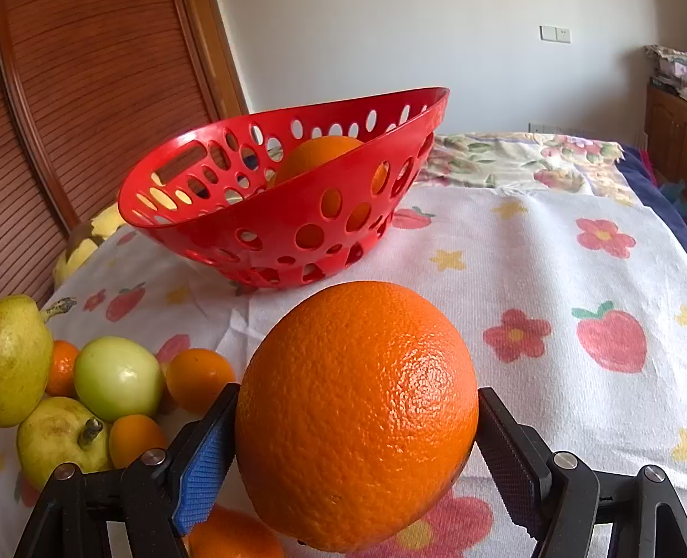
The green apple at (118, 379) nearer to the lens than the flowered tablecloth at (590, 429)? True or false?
False.
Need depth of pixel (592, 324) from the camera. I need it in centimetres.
It's about 15.1 centimetres away.
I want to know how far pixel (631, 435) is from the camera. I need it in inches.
3.9 inches or so.
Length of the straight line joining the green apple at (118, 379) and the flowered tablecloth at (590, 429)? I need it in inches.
8.9 inches or so.
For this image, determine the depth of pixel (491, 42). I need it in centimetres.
Somewhere near 138.0 centimetres.
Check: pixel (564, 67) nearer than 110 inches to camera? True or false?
True.
